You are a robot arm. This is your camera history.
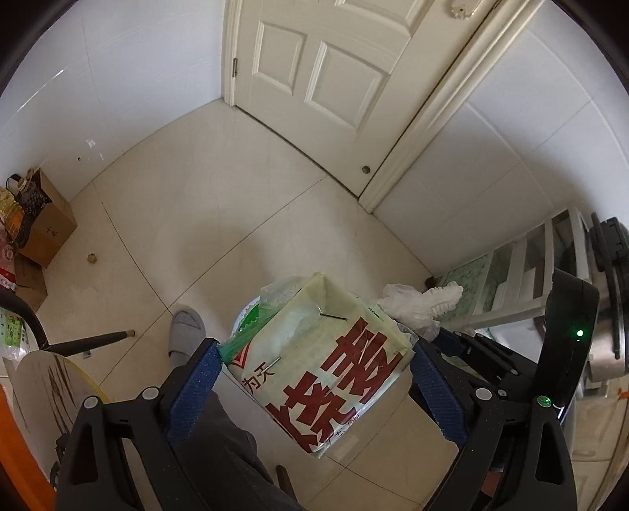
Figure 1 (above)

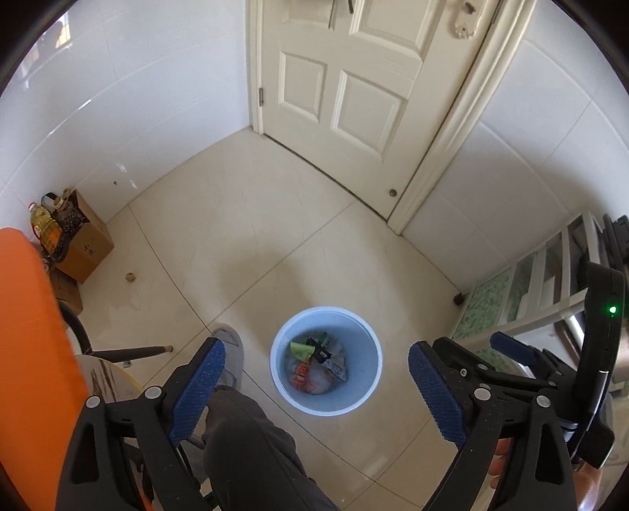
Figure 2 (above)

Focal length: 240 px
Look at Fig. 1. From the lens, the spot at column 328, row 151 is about 92 cm away.
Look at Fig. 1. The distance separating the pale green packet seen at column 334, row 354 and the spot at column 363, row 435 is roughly 80 cm.
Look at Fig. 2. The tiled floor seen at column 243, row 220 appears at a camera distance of 90 cm.
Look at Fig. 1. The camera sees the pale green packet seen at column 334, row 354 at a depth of 10 cm.
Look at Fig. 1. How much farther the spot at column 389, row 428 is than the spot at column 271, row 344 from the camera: 60 cm.
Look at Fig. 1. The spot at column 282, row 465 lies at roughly 60 cm from the camera.
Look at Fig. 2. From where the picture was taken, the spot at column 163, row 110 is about 68 cm away.
